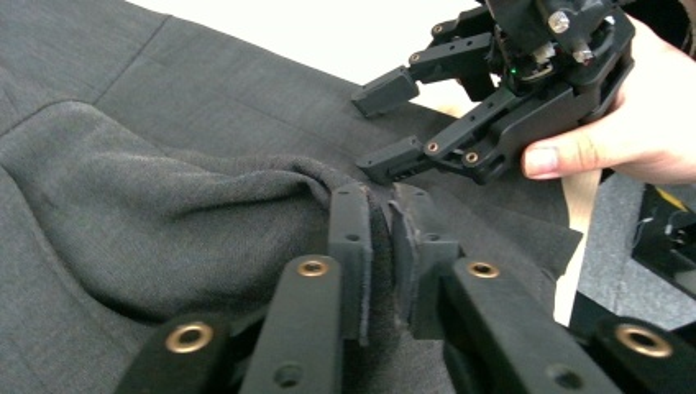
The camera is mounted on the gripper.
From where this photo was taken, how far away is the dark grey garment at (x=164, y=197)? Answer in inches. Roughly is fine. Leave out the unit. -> 7
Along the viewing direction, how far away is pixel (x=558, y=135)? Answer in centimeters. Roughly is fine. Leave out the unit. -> 17
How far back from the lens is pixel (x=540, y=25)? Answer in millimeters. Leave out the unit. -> 138
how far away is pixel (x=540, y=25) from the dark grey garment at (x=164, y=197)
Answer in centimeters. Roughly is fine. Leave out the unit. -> 18
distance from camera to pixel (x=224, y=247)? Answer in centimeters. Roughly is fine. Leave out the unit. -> 17
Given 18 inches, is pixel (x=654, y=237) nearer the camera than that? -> No
